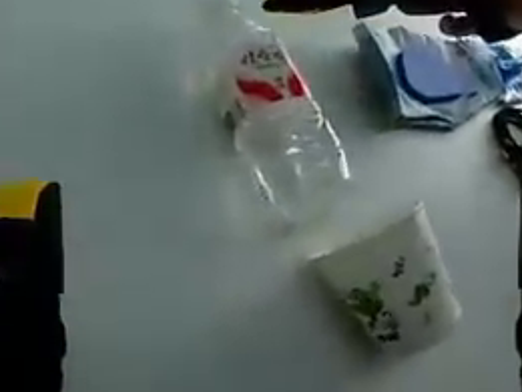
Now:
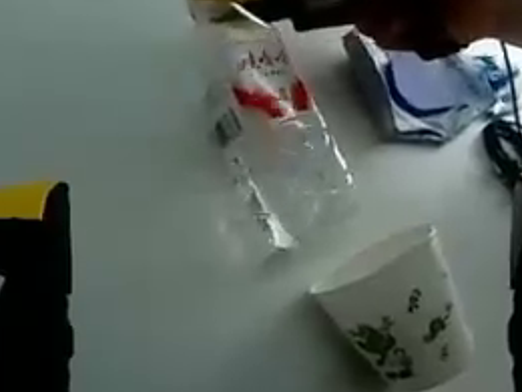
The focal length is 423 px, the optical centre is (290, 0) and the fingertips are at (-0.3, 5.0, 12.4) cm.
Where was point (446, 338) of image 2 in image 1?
[430, 305]
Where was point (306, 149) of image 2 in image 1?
[308, 134]
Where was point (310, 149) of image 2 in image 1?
[313, 134]
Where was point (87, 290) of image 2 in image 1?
[85, 279]
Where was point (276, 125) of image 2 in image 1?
[278, 113]
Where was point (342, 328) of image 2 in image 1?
[338, 293]
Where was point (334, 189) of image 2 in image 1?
[335, 171]
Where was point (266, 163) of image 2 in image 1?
[269, 147]
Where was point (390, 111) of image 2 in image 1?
[397, 99]
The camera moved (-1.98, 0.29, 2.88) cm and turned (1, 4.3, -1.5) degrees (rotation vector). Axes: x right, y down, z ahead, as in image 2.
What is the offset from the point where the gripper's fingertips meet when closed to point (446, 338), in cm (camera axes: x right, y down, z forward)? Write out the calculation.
Same point in image 1: (430, 305)
Lens distortion: too large to triangulate
Depth by eye ≈ 14.8 cm
Right of the camera ≈ 7.7 cm
Down from the camera ≈ 16.6 cm
Offset = (right, down, depth) - fingertips = (7.7, 16.6, 14.8) - (-0.3, 5.0, 12.4) = (8.0, 11.6, 2.4) cm
Would the fingertips close on that exact spot? no
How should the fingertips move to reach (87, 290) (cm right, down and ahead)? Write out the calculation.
Same point in image 1: (85, 279)
Lens distortion: too large to triangulate
Depth by eye ≈ 13.8 cm
Right of the camera ≈ -9.0 cm
Down from the camera ≈ 12.7 cm
Offset = (right, down, depth) - fingertips = (-9.0, 12.7, 13.8) - (-0.3, 5.0, 12.4) = (-8.7, 7.7, 1.4) cm
Would the fingertips close on that exact spot? no
